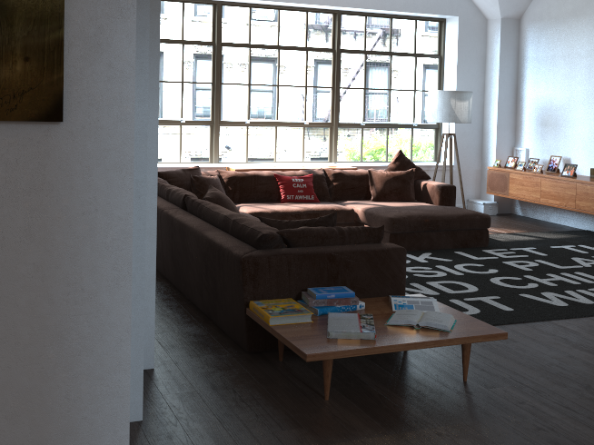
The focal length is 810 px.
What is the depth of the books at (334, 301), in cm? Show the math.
Endpoints: (301, 296), (357, 304)
True size: about 31.4 cm
Apparent size = sqrt((357 - 301)^2 + (304 - 296)^2) = 57 px
Depth = focal length * true size / apparent size = 810 * 31.4 / 57 = 446.2 cm
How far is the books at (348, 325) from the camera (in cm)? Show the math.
Endpoints: (327, 326), (375, 328)
True size: about 24.1 cm
Apparent size = sqrt((375 - 327)^2 + (328 - 326)^2) = 48 px
Depth = focal length * true size / apparent size = 810 * 24.1 / 48 = 406.7 cm
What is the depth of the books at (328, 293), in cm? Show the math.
Endpoints: (309, 294), (354, 292)
True size: about 24.9 cm
Apparent size = sqrt((354 - 309)^2 + (294 - 292)^2) = 45 px
Depth = focal length * true size / apparent size = 810 * 24.9 / 45 = 448.2 cm
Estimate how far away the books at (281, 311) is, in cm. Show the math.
Endpoints: (254, 314), (310, 311)
True size: about 29.6 cm
Apparent size = sqrt((310 - 254)^2 + (314 - 311)^2) = 56 px
Depth = focal length * true size / apparent size = 810 * 29.6 / 56 = 428.1 cm
